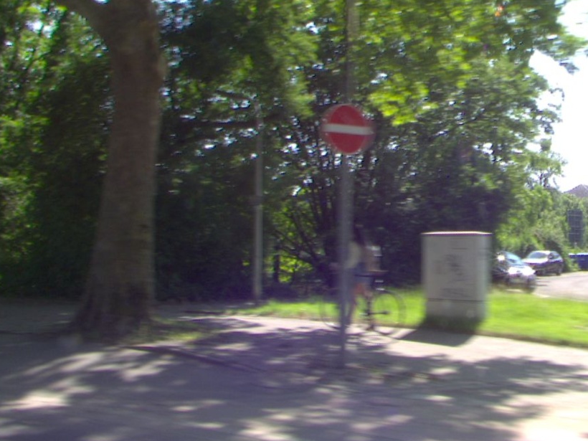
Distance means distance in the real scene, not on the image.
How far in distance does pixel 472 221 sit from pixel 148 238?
529 inches

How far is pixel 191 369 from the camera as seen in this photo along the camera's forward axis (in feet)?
28.0

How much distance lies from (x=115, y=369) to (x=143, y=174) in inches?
145

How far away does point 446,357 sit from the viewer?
902 cm

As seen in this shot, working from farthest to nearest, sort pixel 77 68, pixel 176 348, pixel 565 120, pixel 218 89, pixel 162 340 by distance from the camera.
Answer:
pixel 565 120 > pixel 218 89 > pixel 77 68 > pixel 162 340 > pixel 176 348

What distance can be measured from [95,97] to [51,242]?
11.4 feet

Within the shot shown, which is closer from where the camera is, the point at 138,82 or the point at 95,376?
the point at 95,376

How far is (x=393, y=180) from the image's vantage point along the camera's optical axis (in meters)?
21.0

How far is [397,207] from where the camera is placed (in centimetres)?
2212

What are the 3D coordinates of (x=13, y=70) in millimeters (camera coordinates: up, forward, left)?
(4615, 24789, 8802)

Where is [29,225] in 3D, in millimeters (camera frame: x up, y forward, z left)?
(-162, 21595, 7278)

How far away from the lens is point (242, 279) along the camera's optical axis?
1903 cm

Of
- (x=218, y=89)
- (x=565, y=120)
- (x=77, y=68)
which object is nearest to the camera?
(x=77, y=68)

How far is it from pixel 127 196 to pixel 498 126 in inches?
867

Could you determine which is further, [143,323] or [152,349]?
[143,323]

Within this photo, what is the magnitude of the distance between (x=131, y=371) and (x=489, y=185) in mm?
15732

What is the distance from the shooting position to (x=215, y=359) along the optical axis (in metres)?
8.88

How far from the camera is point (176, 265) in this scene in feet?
61.8

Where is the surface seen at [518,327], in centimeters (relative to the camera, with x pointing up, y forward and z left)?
(-159, 1046, -345)

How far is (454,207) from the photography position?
71.5ft

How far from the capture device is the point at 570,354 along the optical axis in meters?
9.08

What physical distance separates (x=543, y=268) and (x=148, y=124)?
35509mm

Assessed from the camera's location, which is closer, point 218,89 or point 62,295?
point 62,295
